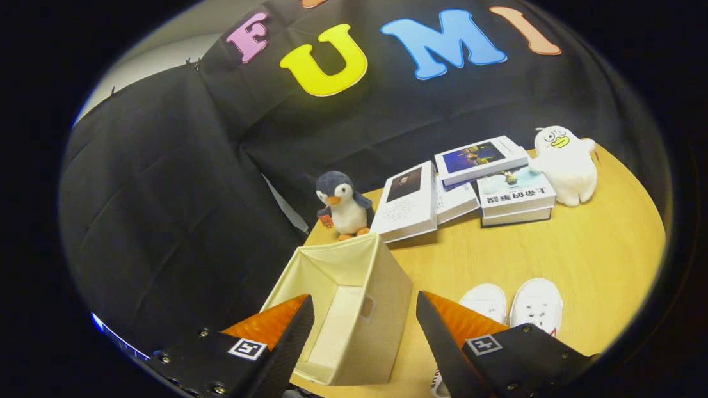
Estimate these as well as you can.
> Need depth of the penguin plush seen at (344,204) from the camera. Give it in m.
0.572
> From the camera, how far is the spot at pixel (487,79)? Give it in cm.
48.8
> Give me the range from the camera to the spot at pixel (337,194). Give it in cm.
54.2
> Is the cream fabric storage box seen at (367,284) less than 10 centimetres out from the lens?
no
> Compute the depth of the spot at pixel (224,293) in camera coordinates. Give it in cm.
73.4
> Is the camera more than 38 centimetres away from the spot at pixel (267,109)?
yes
